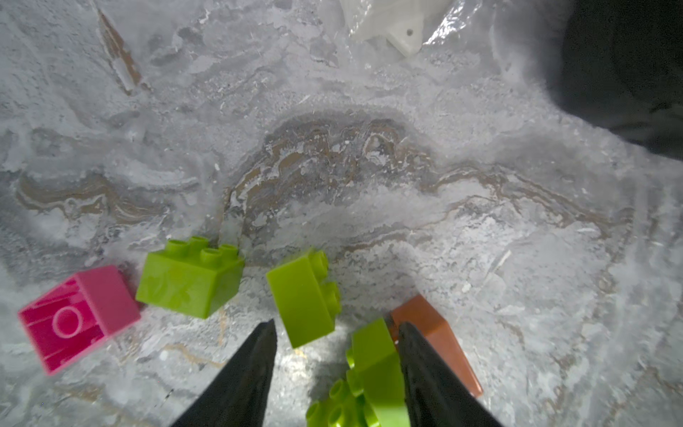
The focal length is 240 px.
What's the straight-line gap from fingertip to the pink brick at x=86, y=310? Answer: Looks like 0.122 metres.
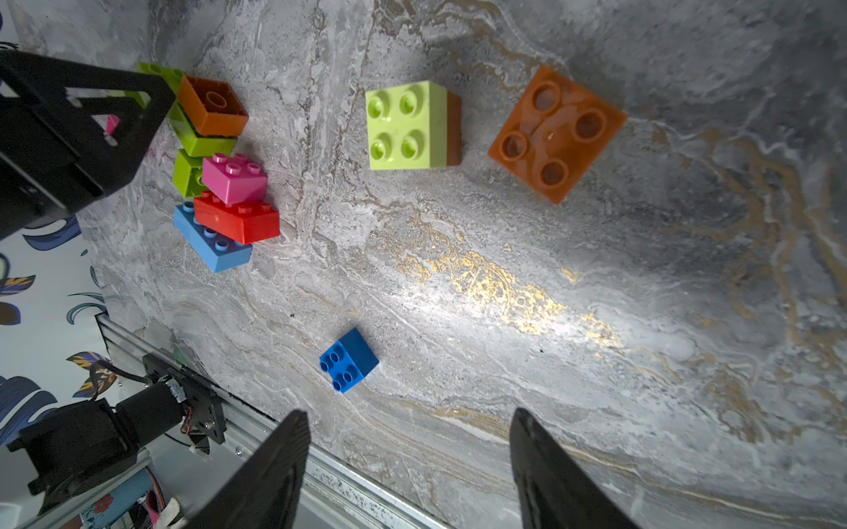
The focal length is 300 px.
What's the straight-line gap from fingertip to the square lime green brick at x=407, y=111? Answer: Looks like 0.111 metres.
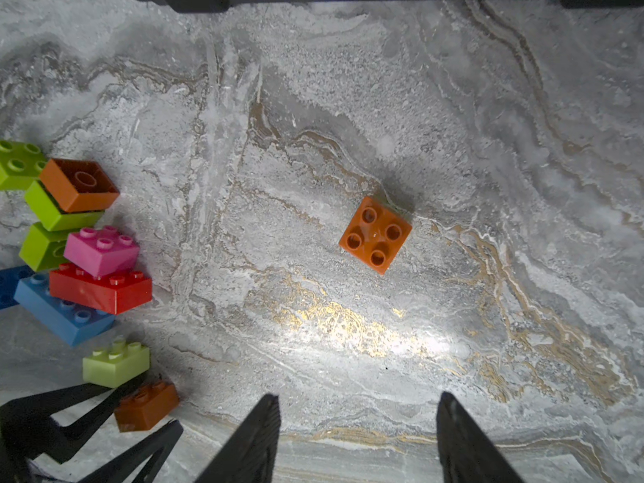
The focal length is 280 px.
What's the straight-line gap from fingertip to the orange brick at x=376, y=234? Answer: Looks like 0.089 metres.
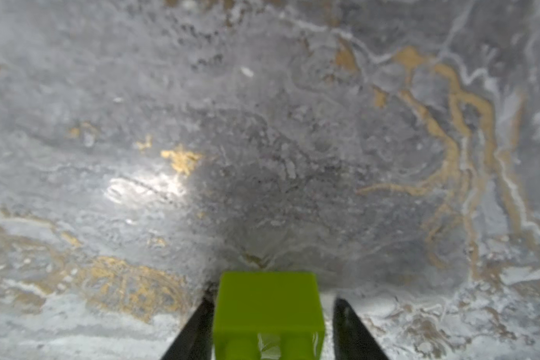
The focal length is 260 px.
What's the straight-line gap from fingertip to the lime green brick at x=270, y=329? Answer: Looks like 0.029 metres.
